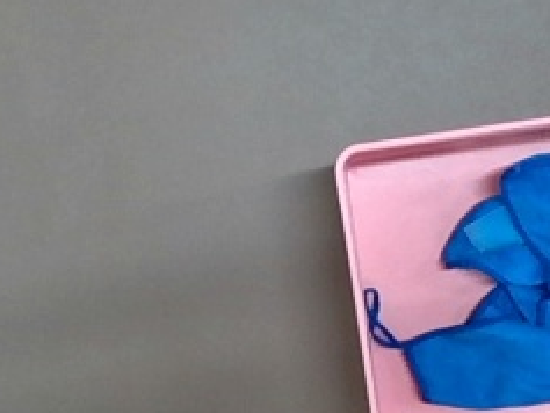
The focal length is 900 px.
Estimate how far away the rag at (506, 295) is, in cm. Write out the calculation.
Real span ≈ 15.0 cm
Edge pixels: (497, 193), (516, 408)
Apparent span = sqrt((516 - 497)^2 + (408 - 193)^2) = 216 px
Depth = focal length * real span / apparent span = 900 * 15.0 / 216 = 62.5 cm
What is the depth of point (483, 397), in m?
0.626
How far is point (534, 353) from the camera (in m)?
0.610
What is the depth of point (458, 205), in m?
0.613
